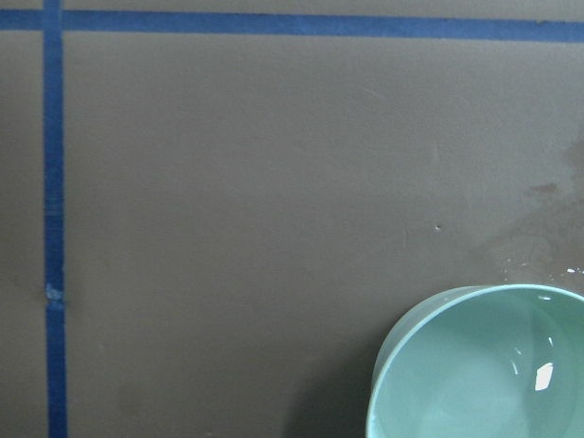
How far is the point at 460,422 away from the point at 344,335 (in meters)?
0.070

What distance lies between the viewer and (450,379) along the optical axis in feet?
0.707

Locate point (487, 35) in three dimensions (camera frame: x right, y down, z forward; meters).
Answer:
(0.092, -0.087, 0.211)

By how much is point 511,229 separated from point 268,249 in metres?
0.119

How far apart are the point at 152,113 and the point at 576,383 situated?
23.9 centimetres

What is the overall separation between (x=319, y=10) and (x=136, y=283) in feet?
0.513

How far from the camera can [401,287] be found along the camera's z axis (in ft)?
0.714

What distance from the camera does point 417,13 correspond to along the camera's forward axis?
0.210 m

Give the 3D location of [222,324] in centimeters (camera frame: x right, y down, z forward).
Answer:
(-3.4, 5.2, 21.7)

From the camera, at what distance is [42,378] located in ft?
0.710

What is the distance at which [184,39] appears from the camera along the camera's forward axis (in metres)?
0.208

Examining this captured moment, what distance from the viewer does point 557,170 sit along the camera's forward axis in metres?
0.216

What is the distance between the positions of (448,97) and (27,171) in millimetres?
204

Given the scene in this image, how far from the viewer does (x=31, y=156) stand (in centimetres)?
21.0

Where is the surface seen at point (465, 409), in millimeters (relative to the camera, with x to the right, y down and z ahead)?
(84, 93, 216)

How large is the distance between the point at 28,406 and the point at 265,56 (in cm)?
20.7

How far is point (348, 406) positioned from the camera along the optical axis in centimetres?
22.1

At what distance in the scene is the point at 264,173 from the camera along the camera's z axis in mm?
213
